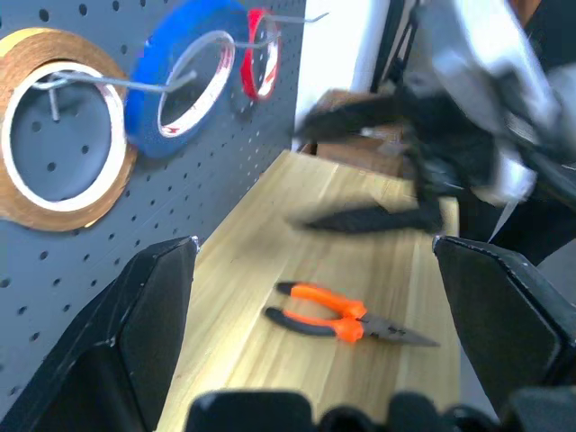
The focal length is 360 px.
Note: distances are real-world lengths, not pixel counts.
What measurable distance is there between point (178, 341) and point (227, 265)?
303mm

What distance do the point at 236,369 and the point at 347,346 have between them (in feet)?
0.337

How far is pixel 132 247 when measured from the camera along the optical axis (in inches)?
11.43

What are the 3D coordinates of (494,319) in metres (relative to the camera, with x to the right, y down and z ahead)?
(0.045, 0.022, 0.077)

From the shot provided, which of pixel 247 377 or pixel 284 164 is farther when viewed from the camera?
pixel 284 164

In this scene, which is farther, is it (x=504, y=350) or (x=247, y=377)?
(x=247, y=377)

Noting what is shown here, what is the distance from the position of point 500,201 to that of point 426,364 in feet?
0.683

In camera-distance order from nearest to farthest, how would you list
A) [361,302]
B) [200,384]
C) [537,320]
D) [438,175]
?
[537,320] → [438,175] → [200,384] → [361,302]

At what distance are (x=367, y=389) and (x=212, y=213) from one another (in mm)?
244

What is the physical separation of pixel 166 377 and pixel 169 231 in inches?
10.69

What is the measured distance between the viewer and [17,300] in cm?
20.4

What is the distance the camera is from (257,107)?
17.75 inches

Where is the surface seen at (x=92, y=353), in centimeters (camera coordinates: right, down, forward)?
(-3.3, 2.3, 5.9)

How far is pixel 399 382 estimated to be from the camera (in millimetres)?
305

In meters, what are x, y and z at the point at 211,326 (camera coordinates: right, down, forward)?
(-0.070, 0.101, 0.329)

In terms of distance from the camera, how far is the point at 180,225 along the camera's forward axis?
1.157 feet

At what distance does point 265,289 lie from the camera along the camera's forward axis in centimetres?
36.9

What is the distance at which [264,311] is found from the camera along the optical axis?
1.139 ft

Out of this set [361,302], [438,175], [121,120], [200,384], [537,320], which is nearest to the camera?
[537,320]

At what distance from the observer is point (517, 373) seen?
7.0 cm

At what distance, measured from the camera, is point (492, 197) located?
16.9 centimetres

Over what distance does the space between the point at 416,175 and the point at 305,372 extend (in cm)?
20.0

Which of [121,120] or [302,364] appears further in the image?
[302,364]
